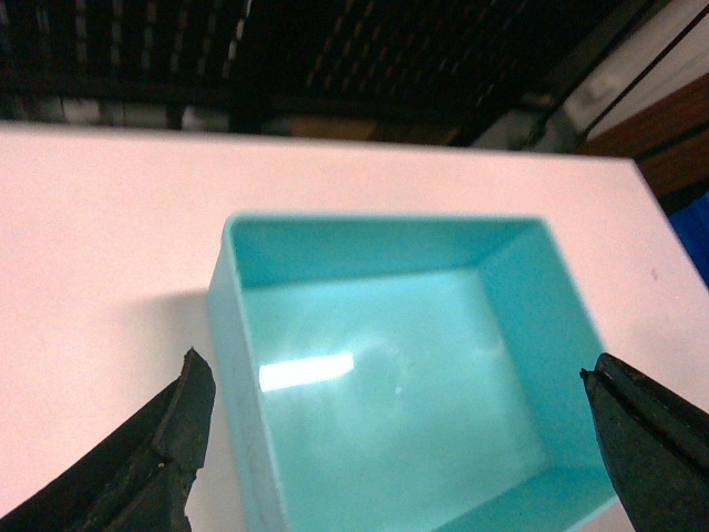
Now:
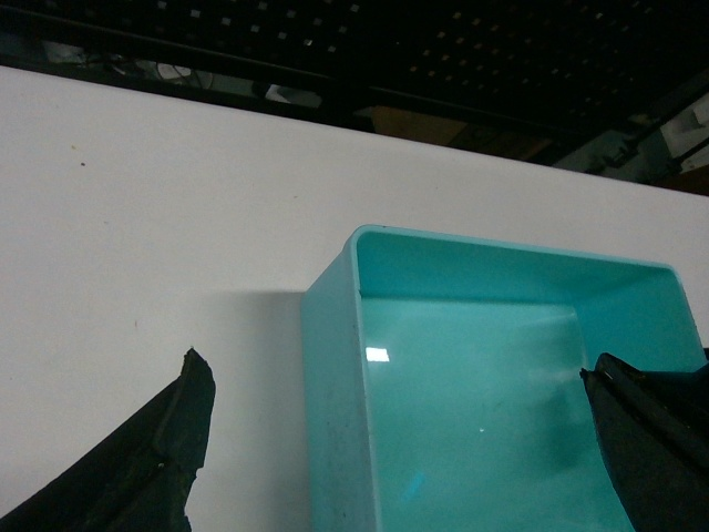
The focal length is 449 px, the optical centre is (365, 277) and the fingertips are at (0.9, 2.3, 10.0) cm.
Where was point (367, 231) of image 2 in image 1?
[237, 219]
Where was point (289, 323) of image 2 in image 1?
[198, 319]
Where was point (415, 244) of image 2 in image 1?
[292, 227]
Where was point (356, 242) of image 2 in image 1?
[229, 232]
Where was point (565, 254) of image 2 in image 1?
[444, 220]
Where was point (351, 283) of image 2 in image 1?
[233, 275]
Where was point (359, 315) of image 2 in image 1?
[242, 306]
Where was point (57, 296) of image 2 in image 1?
out of view
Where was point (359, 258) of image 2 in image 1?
[237, 249]
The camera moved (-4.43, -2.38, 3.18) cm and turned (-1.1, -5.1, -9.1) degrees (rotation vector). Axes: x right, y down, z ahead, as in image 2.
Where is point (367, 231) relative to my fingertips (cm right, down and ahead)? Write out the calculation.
In image 1: (237, 219)
Lens distortion: small
Corrected for the turn = (237, 219) rotated by (1.1, 5.1, 9.1) degrees = (290, 195)
Parallax in x = 290 - 367 = -77 px
Pixels from centre = 290 - 365 = -75 px
Depth = (focal length × move right - pixels from centre × move ahead) / parallax = (449 × (-4.43) - (-75) × 3.18) / (-77) = (-1989.07 - (-238.5)) / (-77) = -1750.57 / (-77) = 22.7 cm
Right of the camera = (x - centre x) × depth / focal length = (367 - 365) × 22.7 / 449 = 0.1 cm
Down from the camera = (y - centre y) × depth / focal length = (231 - 277) × 22.7 / 449 = -2.3 cm
Offset = (right, down, depth) - fingertips = (0.1, -2.3, 22.7) - (0.9, 2.3, 10.0) = (-0.8, -4.6, 12.7) cm
Would the fingertips close on that exact spot? no
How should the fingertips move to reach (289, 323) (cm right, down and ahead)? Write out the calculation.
In image 1: (198, 319)
Lens distortion: small
Corrected for the turn = (198, 319) rotated by (1.1, 5.1, 9.1) degrees = (238, 286)
Parallax in x = 238 - 289 = -51 px
Pixels from centre = 238 - 365 = -127 px
Depth = (focal length × move right - pixels from centre × move ahead) / parallax = (449 × (-4.43) - (-127) × 3.18) / (-51) = (-1989.07 - (-403.86)) / (-51) = -1585.21 / (-51) = 31.1 cm
Right of the camera = (x - centre x) × depth / focal length = (289 - 365) × 31.1 / 449 = -5.3 cm
Down from the camera = (y - centre y) × depth / focal length = (323 - 277) × 31.1 / 449 = 3.2 cm
Offset = (right, down, depth) - fingertips = (-5.3, 3.2, 31.1) - (0.9, 2.3, 10.0) = (-6.2, 0.9, 21.1) cm
Would the fingertips close on that exact spot? no
